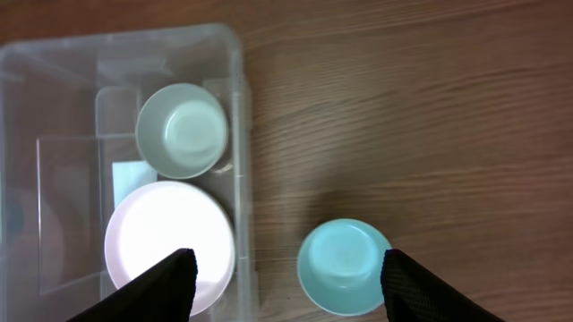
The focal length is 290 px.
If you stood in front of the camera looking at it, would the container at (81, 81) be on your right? yes
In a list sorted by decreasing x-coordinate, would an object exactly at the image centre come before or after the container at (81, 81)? before
